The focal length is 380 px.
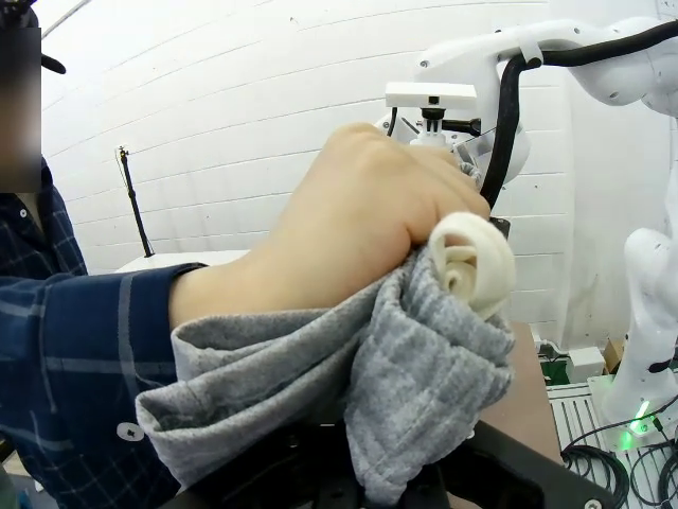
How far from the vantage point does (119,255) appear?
231.7 cm

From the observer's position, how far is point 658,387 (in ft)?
1.713

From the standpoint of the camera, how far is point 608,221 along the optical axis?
1429 millimetres

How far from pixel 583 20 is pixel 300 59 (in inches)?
52.05

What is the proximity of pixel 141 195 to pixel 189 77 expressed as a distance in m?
0.780

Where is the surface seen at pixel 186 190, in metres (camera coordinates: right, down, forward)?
(-0.843, -0.380, 2.004)

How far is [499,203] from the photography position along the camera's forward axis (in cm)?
162.9

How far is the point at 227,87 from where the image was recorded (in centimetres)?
173.7

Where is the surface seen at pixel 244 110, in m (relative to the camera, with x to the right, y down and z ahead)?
(-0.465, -0.731, 1.764)

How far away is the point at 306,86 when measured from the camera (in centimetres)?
165.8

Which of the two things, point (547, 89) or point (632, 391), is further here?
point (547, 89)

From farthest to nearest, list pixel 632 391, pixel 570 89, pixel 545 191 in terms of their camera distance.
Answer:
pixel 545 191 > pixel 570 89 > pixel 632 391

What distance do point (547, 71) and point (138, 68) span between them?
2.085 m

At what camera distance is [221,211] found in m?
1.993

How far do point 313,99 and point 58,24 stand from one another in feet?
6.507

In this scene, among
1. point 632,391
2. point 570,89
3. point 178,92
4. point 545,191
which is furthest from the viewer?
point 178,92

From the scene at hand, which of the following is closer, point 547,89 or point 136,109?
point 547,89

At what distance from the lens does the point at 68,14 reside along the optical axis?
66.75 inches

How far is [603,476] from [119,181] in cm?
260.1

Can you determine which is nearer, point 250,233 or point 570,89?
point 570,89

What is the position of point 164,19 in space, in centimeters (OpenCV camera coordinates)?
(-93.4, -128.6, 163.1)

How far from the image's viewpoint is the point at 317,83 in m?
1.643

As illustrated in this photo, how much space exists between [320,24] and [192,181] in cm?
106.6
